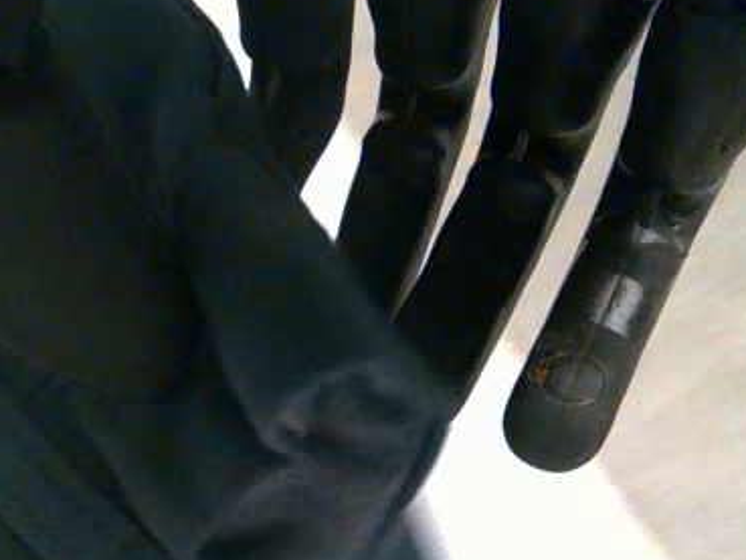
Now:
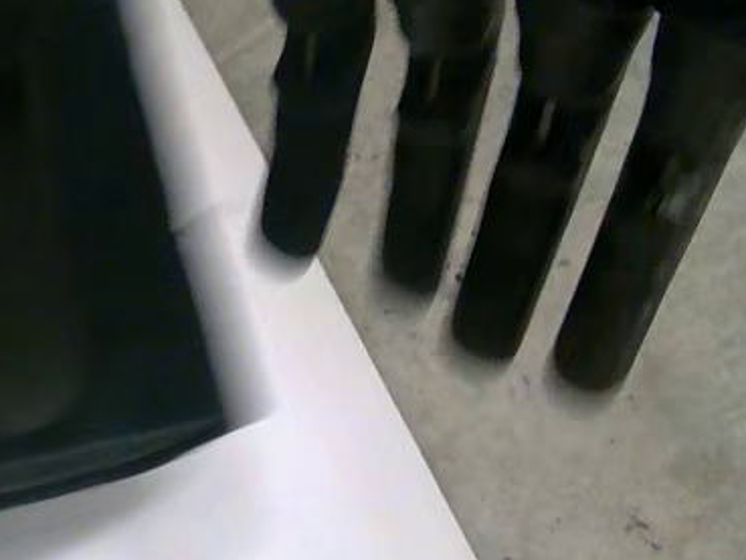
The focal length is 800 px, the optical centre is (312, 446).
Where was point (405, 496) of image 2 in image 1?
[583, 559]
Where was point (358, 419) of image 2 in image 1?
[534, 500]
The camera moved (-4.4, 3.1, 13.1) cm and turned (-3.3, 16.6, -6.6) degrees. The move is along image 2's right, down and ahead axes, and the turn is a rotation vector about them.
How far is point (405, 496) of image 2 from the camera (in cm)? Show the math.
Match in image 1: (583, 559)
Lens distortion: small
Without the rotation = (583, 559) rotated by (3.3, -16.6, 6.6) degrees = (330, 523)
Parallax in x = 330 - 405 = -75 px
Pixels from centre = 330 - 312 = 18 px
Depth = (focal length * move right - pixels from centre * move ahead) / parallax = (800 * (-4.4) - 18 * 13.1) / (-75) = (-3520 - 235.8) / (-75) = -3755.8 / (-75) = 50.1 cm
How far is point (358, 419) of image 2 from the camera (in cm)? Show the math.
Match in image 1: (534, 500)
Lens distortion: small
Without the rotation = (534, 500) rotated by (3.3, -16.6, 6.6) degrees = (292, 464)
Parallax in x = 292 - 358 = -66 px
Pixels from centre = 292 - 312 = -20 px
Depth = (focal length * move right - pixels from centre * move ahead) / parallax = (800 * (-4.4) - (-20) * 13.1) / (-66) = (-3520 - (-262)) / (-66) = -3258 / (-66) = 49.4 cm
